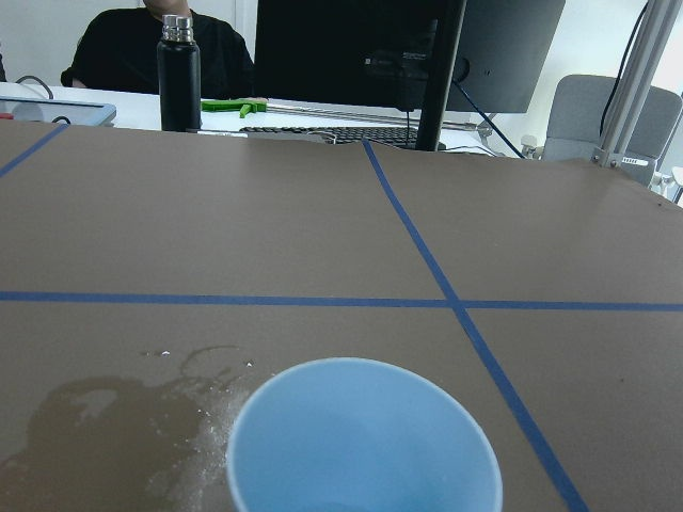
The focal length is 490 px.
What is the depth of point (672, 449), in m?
0.267
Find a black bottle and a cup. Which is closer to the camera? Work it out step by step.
Black bottle: pixel (176, 48), depth: about 81.8 cm
Cup: pixel (339, 434), depth: about 17.4 cm
Comparison: 17.4 < 81.8
Answer: cup
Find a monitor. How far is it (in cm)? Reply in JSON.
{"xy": [347, 52], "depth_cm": 76.3}
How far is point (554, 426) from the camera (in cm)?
27.3
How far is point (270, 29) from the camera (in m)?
0.716
